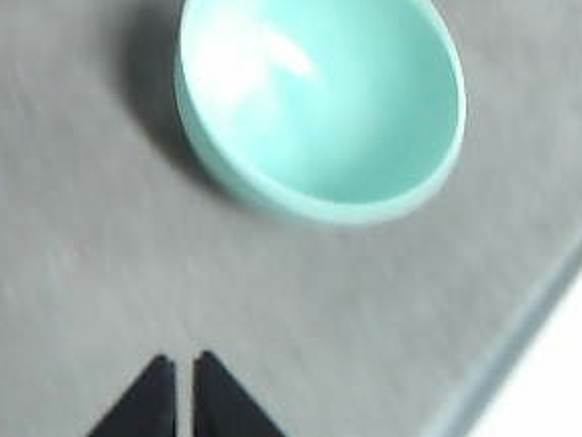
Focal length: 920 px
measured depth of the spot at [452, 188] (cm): 43.4
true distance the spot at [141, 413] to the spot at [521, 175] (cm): 37.3
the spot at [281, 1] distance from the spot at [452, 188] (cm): 11.6
